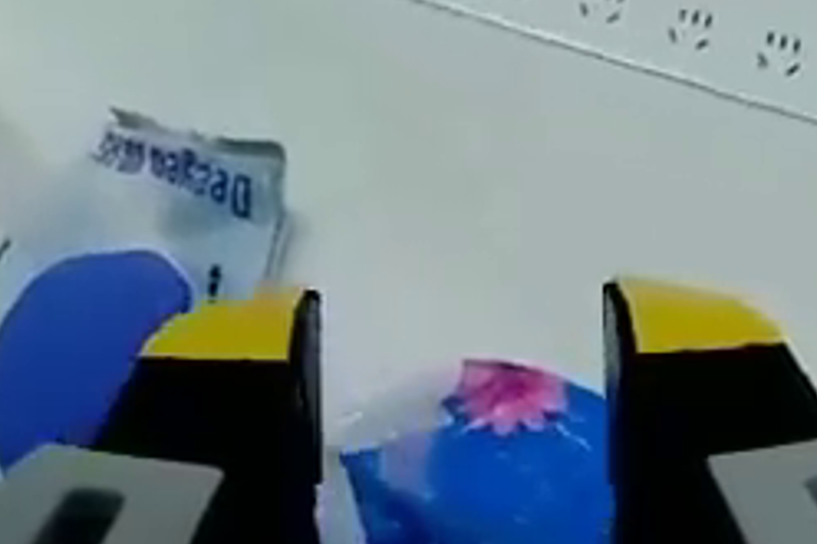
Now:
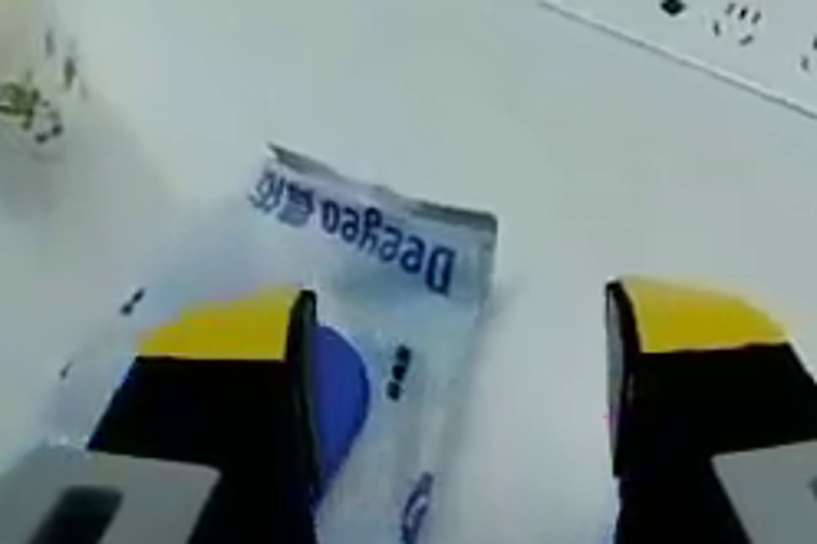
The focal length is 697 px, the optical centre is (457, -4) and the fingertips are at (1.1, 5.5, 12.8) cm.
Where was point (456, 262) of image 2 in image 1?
[253, 187]
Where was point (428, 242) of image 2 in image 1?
[230, 173]
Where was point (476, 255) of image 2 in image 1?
[268, 180]
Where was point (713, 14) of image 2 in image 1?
out of view
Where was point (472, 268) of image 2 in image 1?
[266, 192]
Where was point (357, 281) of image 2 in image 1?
[180, 216]
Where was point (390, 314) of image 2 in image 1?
[206, 240]
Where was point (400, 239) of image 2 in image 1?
[209, 173]
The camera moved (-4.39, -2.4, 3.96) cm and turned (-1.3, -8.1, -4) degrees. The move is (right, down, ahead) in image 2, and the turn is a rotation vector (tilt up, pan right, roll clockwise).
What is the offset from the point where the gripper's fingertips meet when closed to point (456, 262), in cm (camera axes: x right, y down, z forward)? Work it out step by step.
Same point in image 1: (253, 187)
Lens distortion: too large to triangulate
Depth by eye ~ 20.7 cm
Right of the camera ~ 0.0 cm
Down from the camera ~ 8.3 cm
Offset = (right, down, depth) - fingertips = (0.0, 8.3, 20.7) - (1.1, 5.5, 12.8) = (-1.1, 2.8, 7.9) cm
Between the fingers? no
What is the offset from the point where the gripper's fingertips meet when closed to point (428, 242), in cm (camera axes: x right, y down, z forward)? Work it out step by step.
Same point in image 1: (230, 173)
Lens distortion: noticeable, but triangulation still works here
With the camera's turn undone = (230, 173) rotated by (1.3, 8.1, 4) degrees = (325, 138)
Parallax in y = 138 - 242 = -104 px
Pixels from centre = 138 - (-4) = 142 px
Depth = (focal length * move down - pixels from centre * move ahead) / parallax = (697 * (-2.4) - 142 * 3.96) / (-104) = (-1672.8 - 562.32) / (-104) = -2235.12 / (-104) = 21.5 cm
Right of the camera ~ -0.9 cm
Down from the camera ~ 7.9 cm
Offset = (right, down, depth) - fingertips = (-0.9, 7.9, 21.5) - (1.1, 5.5, 12.8) = (-2.0, 2.4, 8.7) cm
Between the fingers? no
